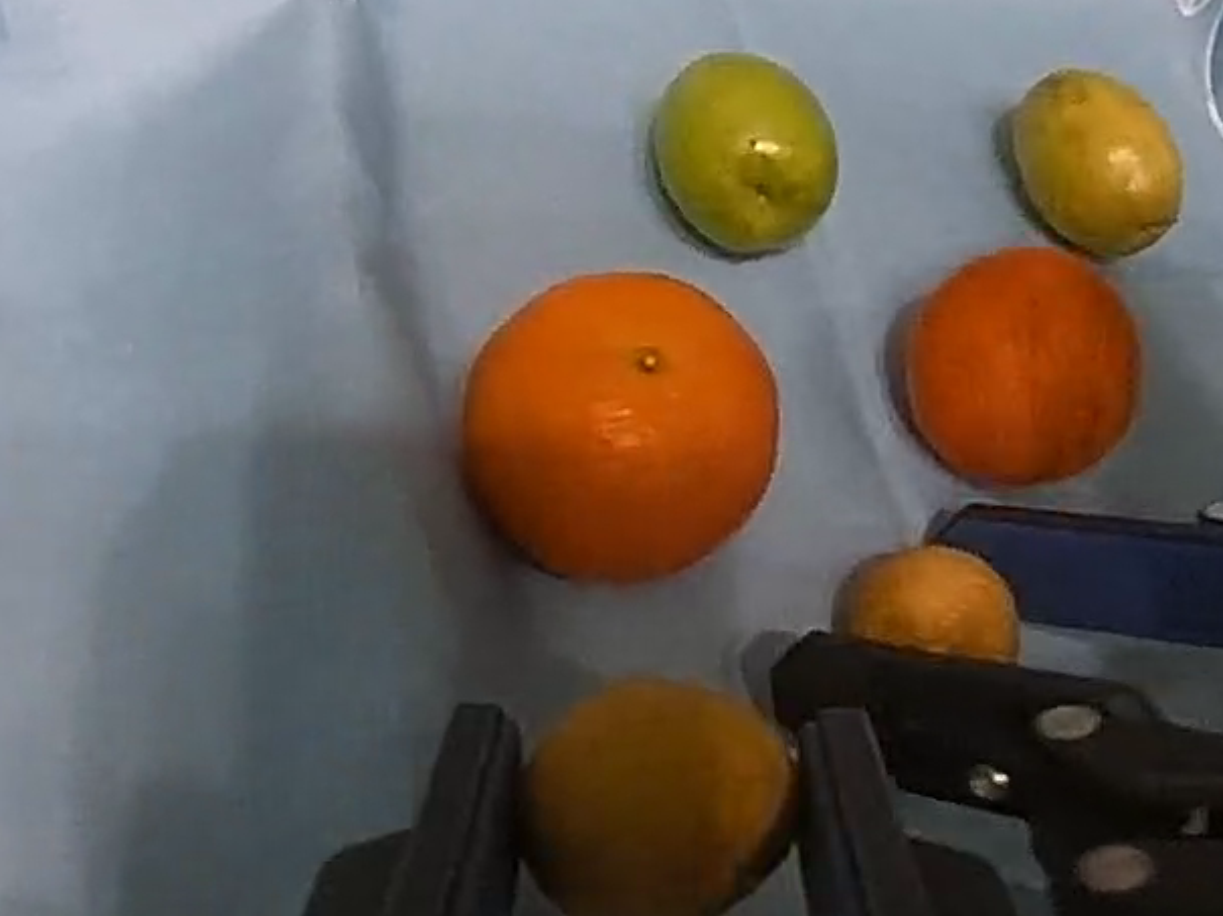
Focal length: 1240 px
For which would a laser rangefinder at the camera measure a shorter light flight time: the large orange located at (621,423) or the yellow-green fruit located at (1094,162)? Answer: the large orange
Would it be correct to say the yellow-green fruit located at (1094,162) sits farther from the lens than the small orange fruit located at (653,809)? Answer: yes
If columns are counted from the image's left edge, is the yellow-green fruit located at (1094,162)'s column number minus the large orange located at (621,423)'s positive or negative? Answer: positive
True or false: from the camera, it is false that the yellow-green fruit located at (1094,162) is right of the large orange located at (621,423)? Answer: false
